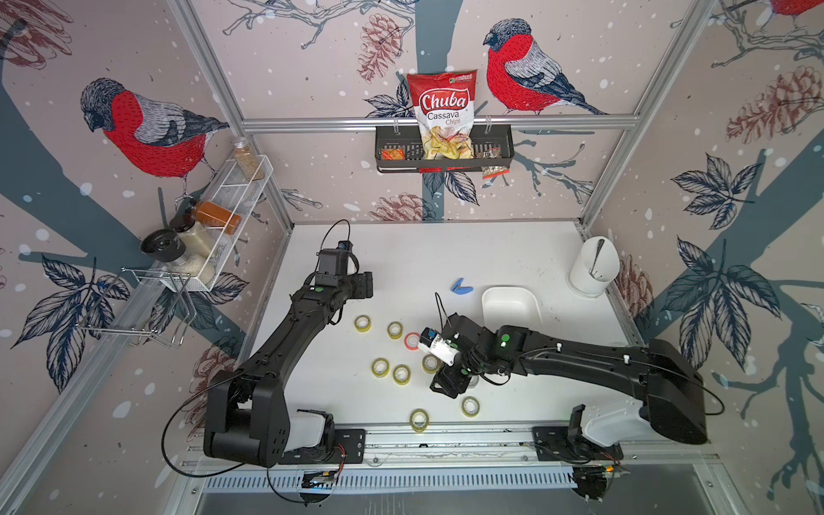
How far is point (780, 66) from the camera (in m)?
0.588
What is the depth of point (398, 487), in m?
0.703
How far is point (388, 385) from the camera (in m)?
0.849
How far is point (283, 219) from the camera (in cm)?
121.3
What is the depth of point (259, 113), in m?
0.929
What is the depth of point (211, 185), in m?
0.828
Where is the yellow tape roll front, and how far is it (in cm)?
(470, 404), 80.1 cm
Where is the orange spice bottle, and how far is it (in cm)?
(210, 214), 72.4 cm
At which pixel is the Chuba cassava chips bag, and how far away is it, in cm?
(443, 102), 81.7 cm
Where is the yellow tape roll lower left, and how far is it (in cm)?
(380, 367), 86.4 cm
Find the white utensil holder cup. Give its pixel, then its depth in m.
(594, 268), 0.976 m
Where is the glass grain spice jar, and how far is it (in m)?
(249, 165), 0.866 m
